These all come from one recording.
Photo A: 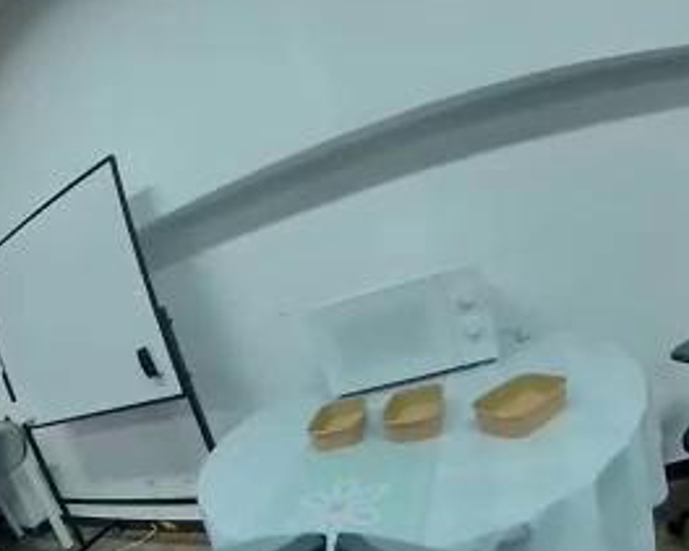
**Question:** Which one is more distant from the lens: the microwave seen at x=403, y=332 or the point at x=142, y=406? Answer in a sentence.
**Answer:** Of the pair the microwave seen at x=403, y=332 and the point at x=142, y=406, the one farther out is the point at x=142, y=406.

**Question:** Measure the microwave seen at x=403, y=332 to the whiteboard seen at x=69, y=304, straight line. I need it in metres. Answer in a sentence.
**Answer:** The 3D distance between the microwave seen at x=403, y=332 and the whiteboard seen at x=69, y=304 comes to 1.34m.

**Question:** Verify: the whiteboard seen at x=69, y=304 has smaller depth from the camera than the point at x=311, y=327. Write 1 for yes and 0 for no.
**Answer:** 0

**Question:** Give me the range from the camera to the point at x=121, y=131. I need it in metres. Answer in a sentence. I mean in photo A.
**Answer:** The point at x=121, y=131 lies at roughly 1.45m from the camera.

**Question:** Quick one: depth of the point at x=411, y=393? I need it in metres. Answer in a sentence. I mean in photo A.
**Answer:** The camera depth at the point at x=411, y=393 is 0.80m.

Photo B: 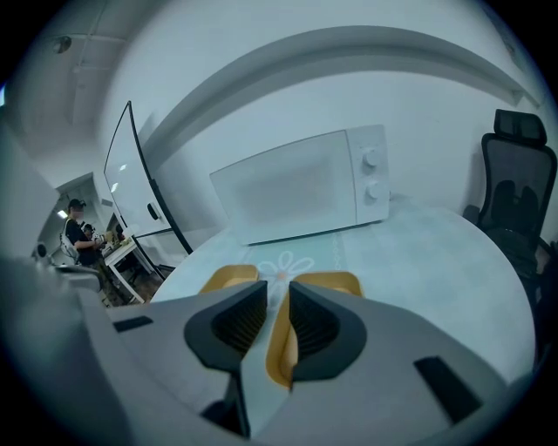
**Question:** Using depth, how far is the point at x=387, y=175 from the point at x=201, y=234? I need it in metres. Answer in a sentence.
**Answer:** The real-world distance between the point at x=387, y=175 and the point at x=201, y=234 is approximately 1.32m.

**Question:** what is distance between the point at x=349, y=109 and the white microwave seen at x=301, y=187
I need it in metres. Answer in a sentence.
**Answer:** distance from the point at x=349, y=109 to the white microwave seen at x=301, y=187 is roughly 0.52m

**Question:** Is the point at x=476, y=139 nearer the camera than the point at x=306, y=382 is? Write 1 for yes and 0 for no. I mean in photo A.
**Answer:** 1

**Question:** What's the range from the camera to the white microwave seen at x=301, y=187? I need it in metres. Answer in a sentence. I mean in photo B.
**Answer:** From the lens, the white microwave seen at x=301, y=187 is about 0.31m away.

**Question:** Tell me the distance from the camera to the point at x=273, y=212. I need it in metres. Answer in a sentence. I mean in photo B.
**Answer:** The point at x=273, y=212 appears at a camera distance of 0.35m.

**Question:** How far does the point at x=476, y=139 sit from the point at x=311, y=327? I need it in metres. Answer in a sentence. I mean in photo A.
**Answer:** Taking depth into account, the point at x=311, y=327 and the point at x=476, y=139 are 0.81m apart.

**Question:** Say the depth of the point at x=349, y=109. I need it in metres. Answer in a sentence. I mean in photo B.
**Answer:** The distance from the camera to the point at x=349, y=109 comes out to 0.45m.

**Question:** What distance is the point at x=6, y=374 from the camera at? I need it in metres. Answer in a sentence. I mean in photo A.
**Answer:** In camera coordinates, the point at x=6, y=374 has a depth of 1.63m.

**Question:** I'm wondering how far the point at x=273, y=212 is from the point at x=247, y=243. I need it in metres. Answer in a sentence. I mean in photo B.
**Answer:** Between the point at x=247, y=243 and the point at x=273, y=212, the distance is 0.15m.

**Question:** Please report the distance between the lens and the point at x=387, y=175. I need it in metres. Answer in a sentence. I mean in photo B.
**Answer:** Measured from the camera, the point at x=387, y=175 is 0.25m away.

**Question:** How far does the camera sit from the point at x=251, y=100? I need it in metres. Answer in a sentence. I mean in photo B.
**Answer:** From the look of it, the point at x=251, y=100 is 0.53m from the camera.

